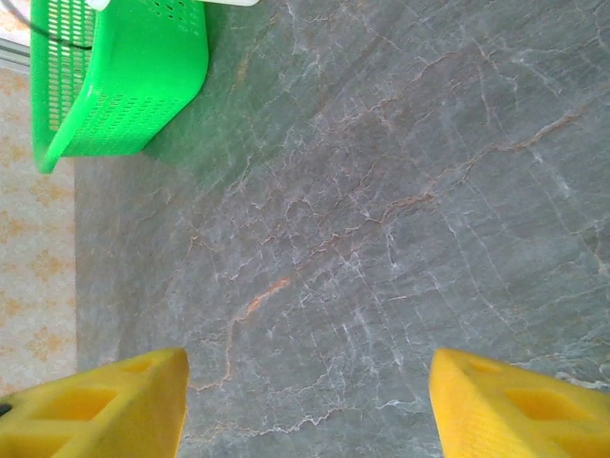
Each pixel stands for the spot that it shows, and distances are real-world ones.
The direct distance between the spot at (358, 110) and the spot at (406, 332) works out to 0.119 meters.
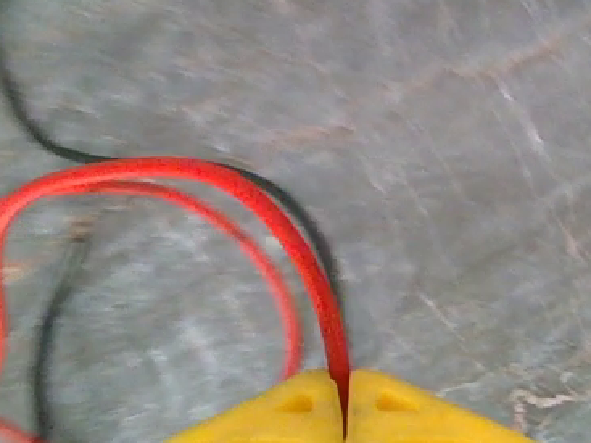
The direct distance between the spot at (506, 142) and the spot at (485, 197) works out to 0.016 meters.
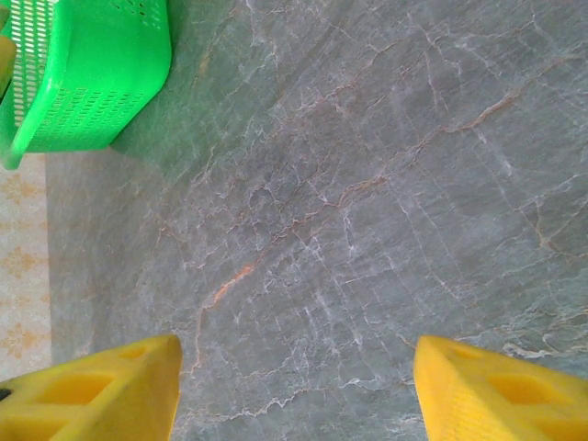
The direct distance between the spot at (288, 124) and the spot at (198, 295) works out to 0.154 meters.
